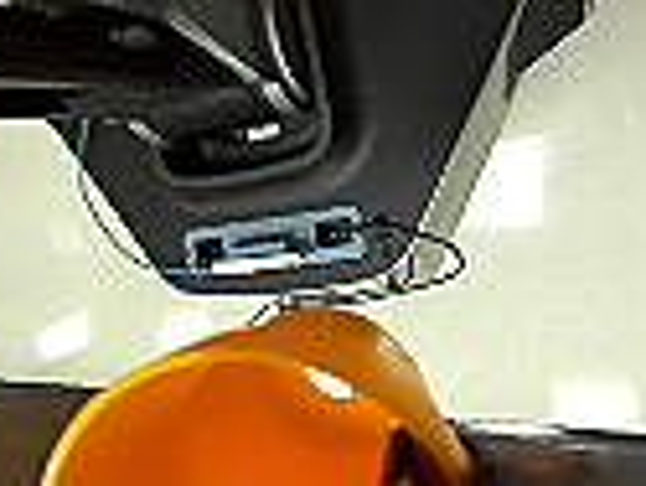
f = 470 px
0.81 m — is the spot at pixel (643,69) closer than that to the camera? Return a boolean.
True
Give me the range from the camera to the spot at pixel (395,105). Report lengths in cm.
Roughly 42.0 cm
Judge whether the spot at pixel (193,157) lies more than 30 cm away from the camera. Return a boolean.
True
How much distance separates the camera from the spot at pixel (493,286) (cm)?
Roughly 75.7 cm
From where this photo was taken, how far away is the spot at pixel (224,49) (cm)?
Roughly 35.1 cm
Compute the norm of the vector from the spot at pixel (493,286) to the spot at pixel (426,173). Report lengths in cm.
Roughly 41.2 cm
